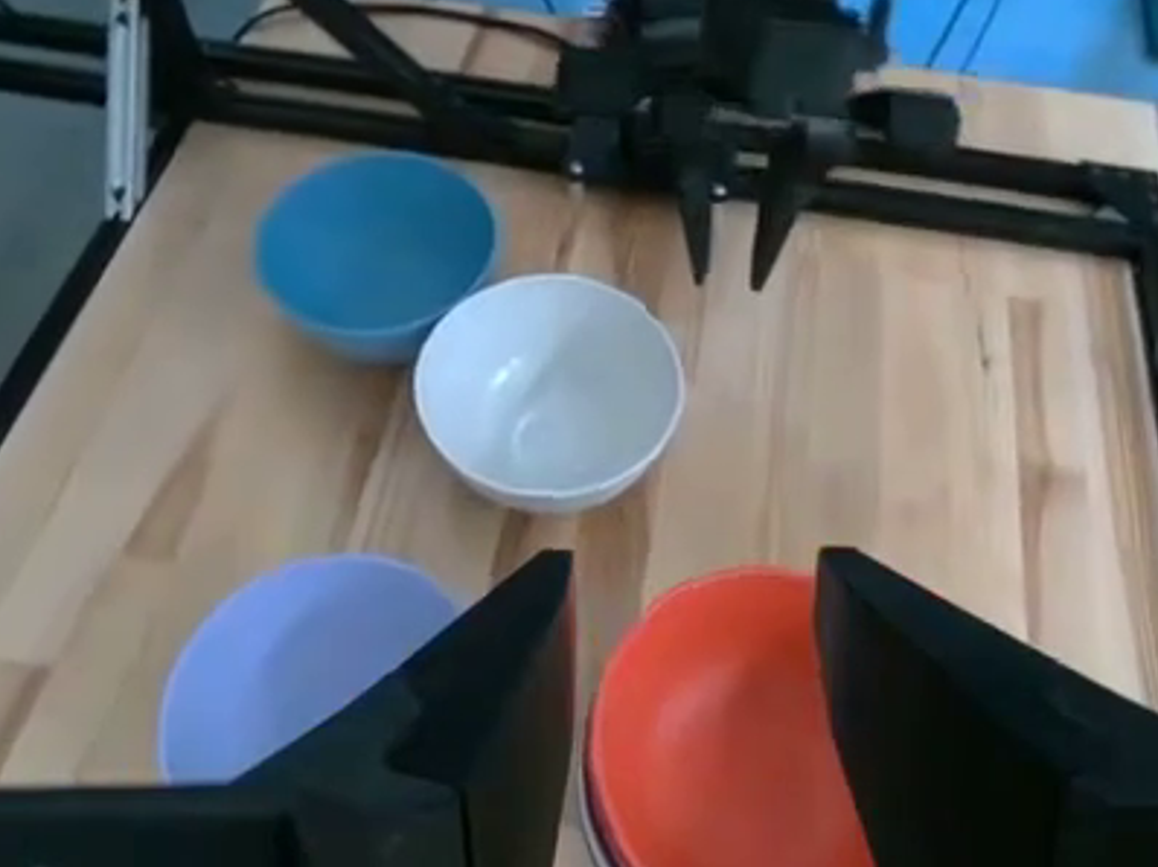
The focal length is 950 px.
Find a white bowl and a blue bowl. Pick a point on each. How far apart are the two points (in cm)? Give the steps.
White bowl: pixel (551, 368), depth ≈ 58.9 cm
Blue bowl: pixel (376, 234), depth ≈ 63.6 cm
Difference across the image ≈ 15.3 cm
Depth difference = 63.6 - 58.9 = 4.7 cm
Total distance = √(difference across the image² + depth difference²) = √(15.3² + 4.7²) = 16.0 cm
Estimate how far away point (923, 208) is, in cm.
70.8
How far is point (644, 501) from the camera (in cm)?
57.7
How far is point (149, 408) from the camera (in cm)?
59.6
